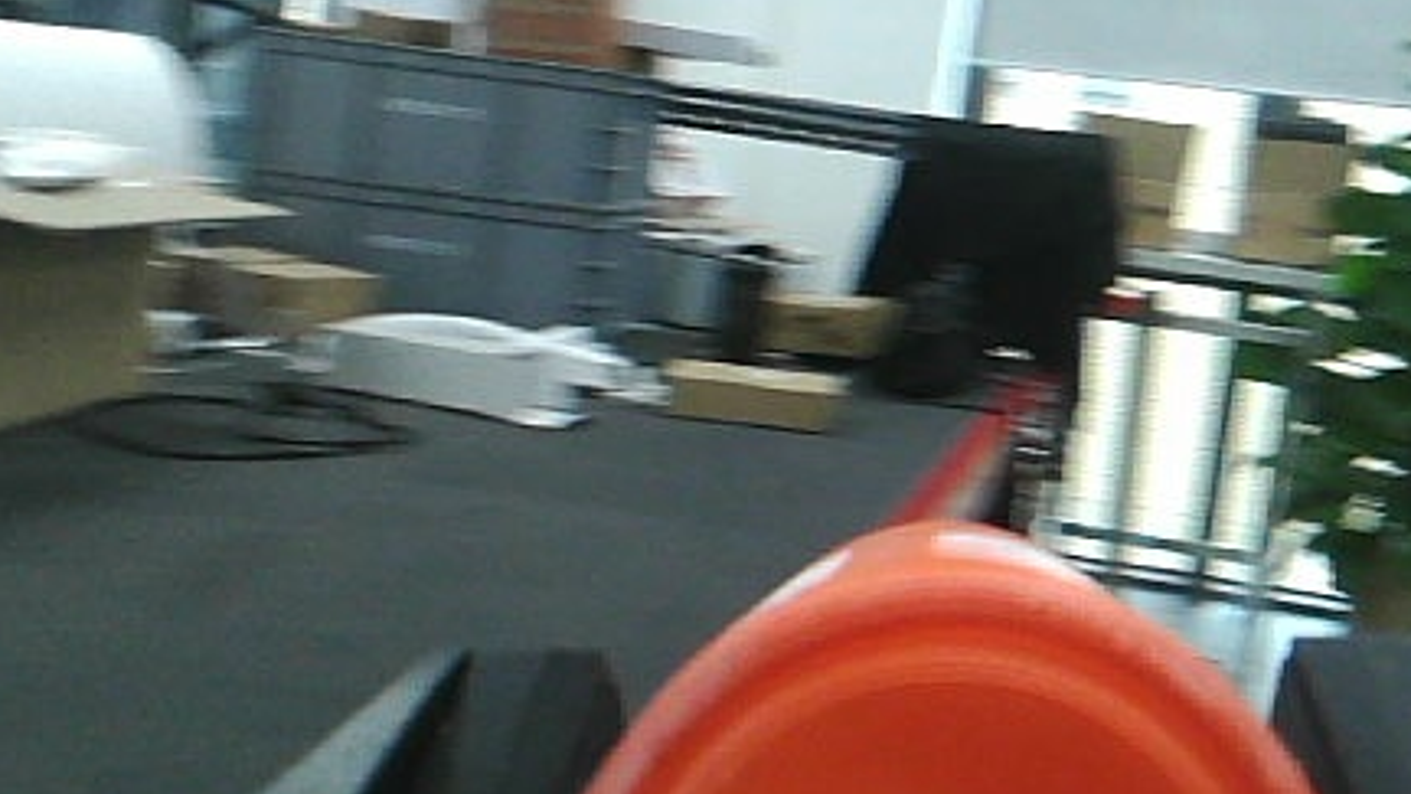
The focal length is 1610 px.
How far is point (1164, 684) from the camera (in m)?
0.09
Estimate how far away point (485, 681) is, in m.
0.11
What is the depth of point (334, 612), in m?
0.98
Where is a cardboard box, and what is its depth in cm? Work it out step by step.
Location: (743, 393)
Edge pixels: (672, 386), (837, 405)
Apparent size = √((837 − 672)² + (405 − 386)²) = 166 px
True size ≈ 15.8 cm
Distance = focal length × true size / apparent size = 1610 × 15.8 / 166 = 153.2 cm
